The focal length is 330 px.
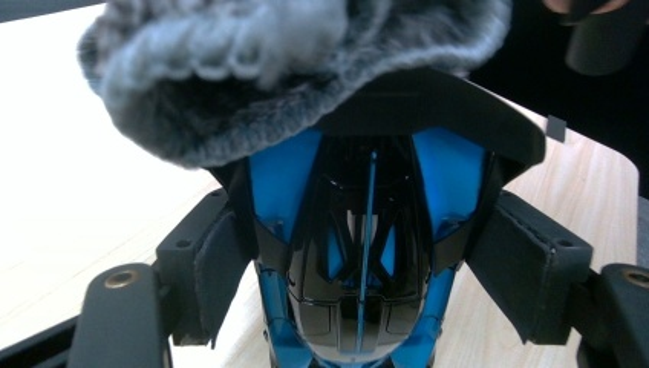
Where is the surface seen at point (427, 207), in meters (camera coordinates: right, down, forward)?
(0.024, 0.005, 0.077)

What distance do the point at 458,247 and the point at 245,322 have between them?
14.3 cm

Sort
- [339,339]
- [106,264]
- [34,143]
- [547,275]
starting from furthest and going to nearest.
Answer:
[34,143] → [106,264] → [339,339] → [547,275]

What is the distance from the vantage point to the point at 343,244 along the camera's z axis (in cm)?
7.8

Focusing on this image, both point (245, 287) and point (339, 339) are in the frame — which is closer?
point (339, 339)

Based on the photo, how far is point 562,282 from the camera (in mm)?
63

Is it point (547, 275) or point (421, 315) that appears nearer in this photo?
point (547, 275)

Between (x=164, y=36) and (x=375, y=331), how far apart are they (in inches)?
3.42

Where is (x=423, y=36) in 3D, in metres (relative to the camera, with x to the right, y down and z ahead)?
(0.022, -0.032, 0.072)

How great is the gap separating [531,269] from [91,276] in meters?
0.217

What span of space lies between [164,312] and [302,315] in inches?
1.39

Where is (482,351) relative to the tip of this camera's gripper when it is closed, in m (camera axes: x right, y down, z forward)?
(0.084, 0.092, 0.082)

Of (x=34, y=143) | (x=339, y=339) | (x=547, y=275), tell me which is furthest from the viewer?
(x=34, y=143)

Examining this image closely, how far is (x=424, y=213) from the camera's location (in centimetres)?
7.7

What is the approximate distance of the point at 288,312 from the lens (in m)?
0.089

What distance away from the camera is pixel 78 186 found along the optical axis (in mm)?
226

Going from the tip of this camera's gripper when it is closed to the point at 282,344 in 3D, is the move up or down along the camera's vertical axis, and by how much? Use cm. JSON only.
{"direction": "down", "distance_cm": 3.8}

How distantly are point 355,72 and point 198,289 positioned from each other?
5.6cm

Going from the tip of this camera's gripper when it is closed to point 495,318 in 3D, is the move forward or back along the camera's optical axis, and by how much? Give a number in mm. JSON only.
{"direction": "forward", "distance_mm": 98}

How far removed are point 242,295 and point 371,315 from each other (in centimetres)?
13.1

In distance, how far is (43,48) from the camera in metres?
0.321

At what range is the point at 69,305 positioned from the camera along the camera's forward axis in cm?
17.7

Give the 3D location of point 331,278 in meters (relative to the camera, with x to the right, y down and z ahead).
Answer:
(0.002, 0.023, 0.081)

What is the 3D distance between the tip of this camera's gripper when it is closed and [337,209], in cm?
3.8

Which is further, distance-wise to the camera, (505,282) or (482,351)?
(482,351)

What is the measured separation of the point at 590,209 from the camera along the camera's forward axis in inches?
11.69

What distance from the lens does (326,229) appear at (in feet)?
0.254
